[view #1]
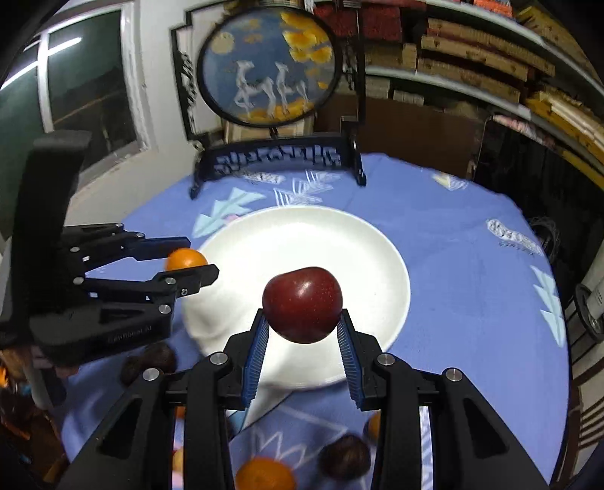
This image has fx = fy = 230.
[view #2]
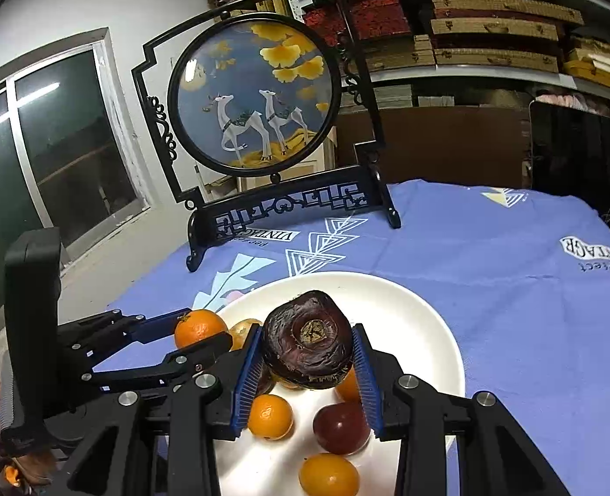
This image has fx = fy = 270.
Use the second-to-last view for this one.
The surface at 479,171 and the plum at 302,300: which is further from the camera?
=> The surface at 479,171.
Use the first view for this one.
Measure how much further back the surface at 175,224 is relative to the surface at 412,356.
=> ~19.3 centimetres.
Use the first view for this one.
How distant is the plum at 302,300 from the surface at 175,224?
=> ~39.4 centimetres.
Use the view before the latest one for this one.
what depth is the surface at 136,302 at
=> ~10.4 centimetres.
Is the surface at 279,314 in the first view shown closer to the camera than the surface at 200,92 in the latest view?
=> Yes.
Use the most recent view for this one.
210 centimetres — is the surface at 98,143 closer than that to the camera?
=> Yes.
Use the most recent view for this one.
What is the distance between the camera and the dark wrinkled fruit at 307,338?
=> ~10.5 centimetres.
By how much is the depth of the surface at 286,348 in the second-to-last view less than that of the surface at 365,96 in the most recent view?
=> 17.4 centimetres.
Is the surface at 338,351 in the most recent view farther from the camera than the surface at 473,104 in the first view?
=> No.
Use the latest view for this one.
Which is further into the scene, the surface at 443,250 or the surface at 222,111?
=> The surface at 222,111.
